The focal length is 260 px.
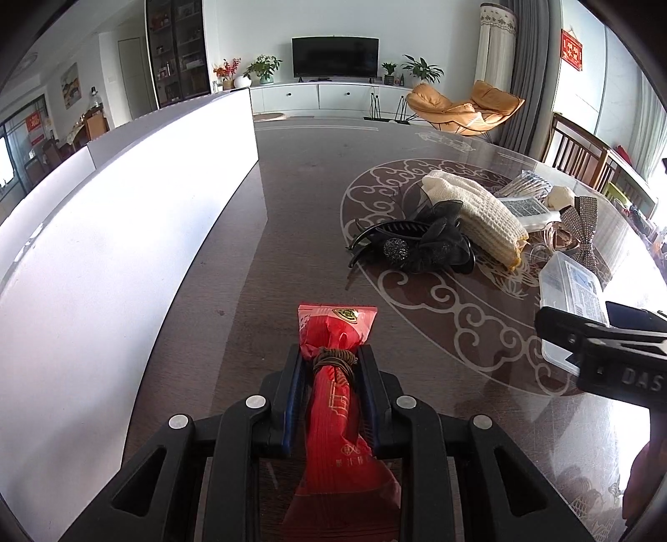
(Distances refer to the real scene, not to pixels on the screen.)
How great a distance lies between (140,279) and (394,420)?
0.144 meters

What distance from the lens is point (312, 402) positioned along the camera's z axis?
86 mm

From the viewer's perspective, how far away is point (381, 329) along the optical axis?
0.135m

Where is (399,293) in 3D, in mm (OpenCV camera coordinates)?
(44, 3, 150)

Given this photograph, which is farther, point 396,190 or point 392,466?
point 396,190

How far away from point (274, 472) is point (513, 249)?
19.9 centimetres

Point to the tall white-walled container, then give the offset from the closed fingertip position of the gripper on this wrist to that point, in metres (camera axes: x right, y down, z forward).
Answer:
[125, 229], offset (-0.106, -0.066, -0.028)

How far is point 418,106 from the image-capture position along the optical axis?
1.382 m

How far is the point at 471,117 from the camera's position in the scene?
3.865 ft

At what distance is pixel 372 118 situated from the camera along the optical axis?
205.4cm

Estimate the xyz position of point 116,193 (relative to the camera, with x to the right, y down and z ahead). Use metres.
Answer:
(-0.105, -0.048, 0.089)

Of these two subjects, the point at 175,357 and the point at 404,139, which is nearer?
the point at 175,357

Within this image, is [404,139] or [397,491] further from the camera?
[404,139]

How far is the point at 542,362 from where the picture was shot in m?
0.114

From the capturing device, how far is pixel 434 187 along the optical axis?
166 millimetres

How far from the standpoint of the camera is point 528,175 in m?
0.244

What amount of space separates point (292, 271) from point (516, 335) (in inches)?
5.94

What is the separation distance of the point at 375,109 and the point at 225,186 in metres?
2.585
